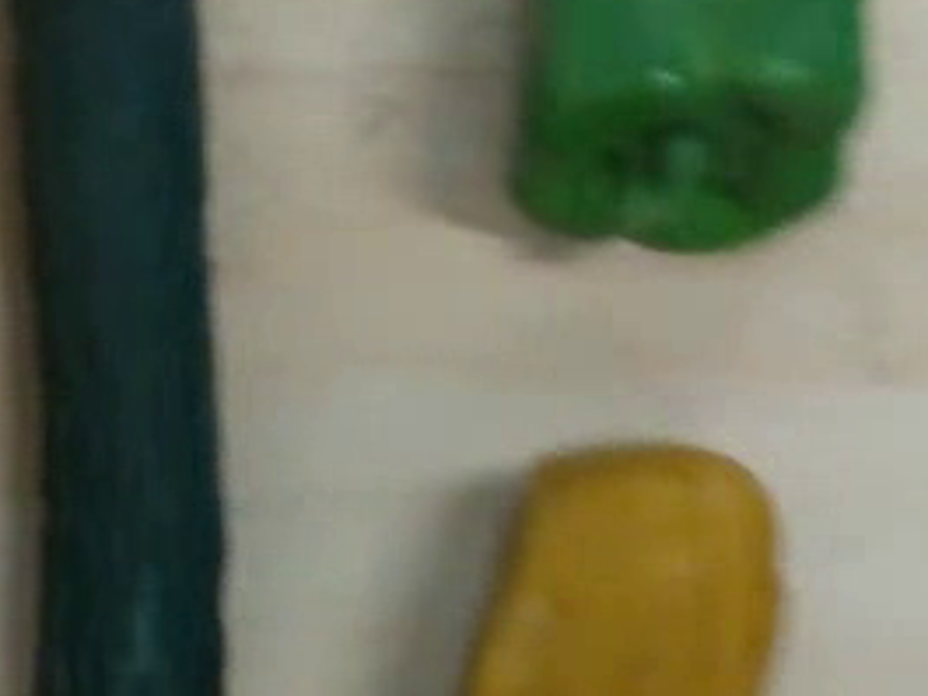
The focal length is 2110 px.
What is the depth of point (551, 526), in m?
0.370
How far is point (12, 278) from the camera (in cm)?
42.2
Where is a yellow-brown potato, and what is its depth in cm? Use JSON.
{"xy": [621, 666], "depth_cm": 35.7}
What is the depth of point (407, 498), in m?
0.407
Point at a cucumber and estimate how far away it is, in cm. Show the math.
Pixel: (131, 676)
Edge pixels: (41, 380), (212, 371)
Size in pixels = sqrt((212 - 41)^2 + (380 - 371)^2) = 171 px
Actual size: about 3.2 cm
Depth = focal length * actual size / size in pixels = 2110 * 3.2 / 171 = 39.5 cm
